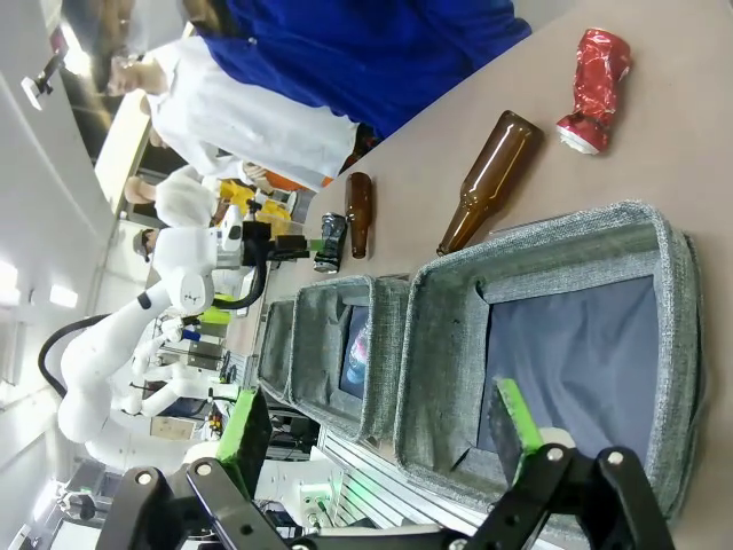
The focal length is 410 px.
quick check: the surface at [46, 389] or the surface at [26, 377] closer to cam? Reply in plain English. Depth-wise, of the surface at [46, 389] and the surface at [26, 377], the nearer is the surface at [26, 377].
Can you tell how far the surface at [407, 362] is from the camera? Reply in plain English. From the lens, the surface at [407, 362] is about 0.43 meters away.
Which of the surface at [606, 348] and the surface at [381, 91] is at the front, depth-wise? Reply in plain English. The nearer to the camera, of the surface at [606, 348] and the surface at [381, 91], is the surface at [606, 348].
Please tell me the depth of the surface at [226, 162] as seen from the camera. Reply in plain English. In this image, the depth of the surface at [226, 162] is roughly 1.40 meters.
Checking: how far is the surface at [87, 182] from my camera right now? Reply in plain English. The distance from the camera to the surface at [87, 182] is 3.73 meters.
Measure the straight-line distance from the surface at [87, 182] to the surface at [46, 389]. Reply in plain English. distance from the surface at [87, 182] to the surface at [46, 389] is roughly 2.24 meters
